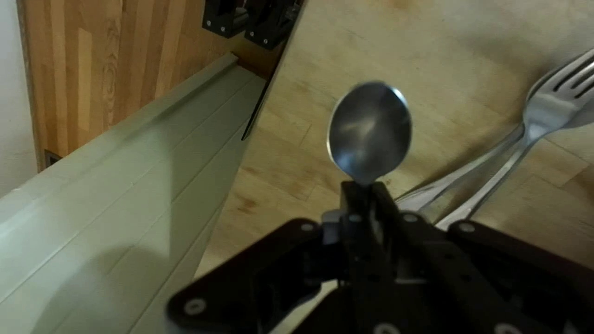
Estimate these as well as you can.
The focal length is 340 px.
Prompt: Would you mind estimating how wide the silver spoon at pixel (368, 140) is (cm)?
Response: 4.3 centimetres

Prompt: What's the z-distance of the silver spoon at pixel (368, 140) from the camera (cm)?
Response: 15.6 centimetres

